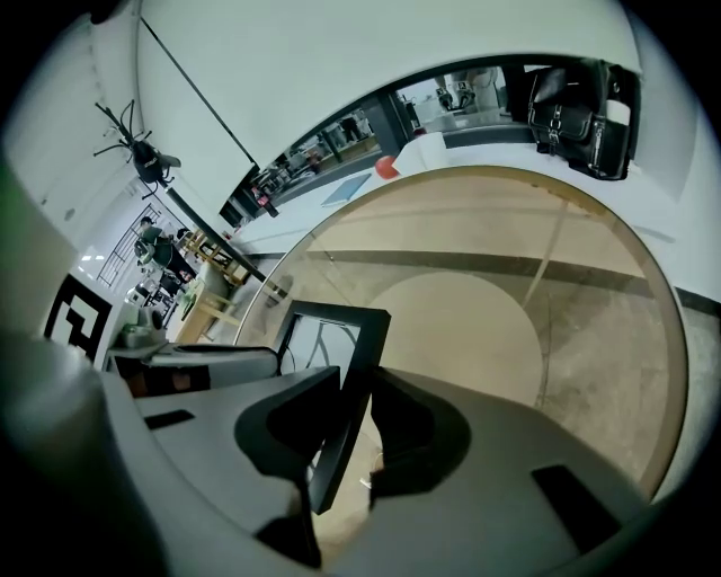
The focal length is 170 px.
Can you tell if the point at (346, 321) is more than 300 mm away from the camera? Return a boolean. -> false
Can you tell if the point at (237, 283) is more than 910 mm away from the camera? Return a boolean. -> true
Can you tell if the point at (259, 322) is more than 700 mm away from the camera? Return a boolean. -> false
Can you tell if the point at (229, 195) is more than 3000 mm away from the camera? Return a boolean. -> false
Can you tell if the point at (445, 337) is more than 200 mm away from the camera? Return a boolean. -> true
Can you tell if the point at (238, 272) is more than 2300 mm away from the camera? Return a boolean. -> false
